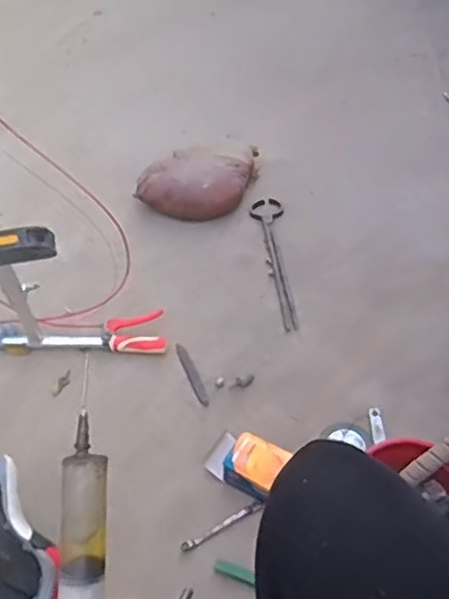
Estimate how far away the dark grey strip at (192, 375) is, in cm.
118.6
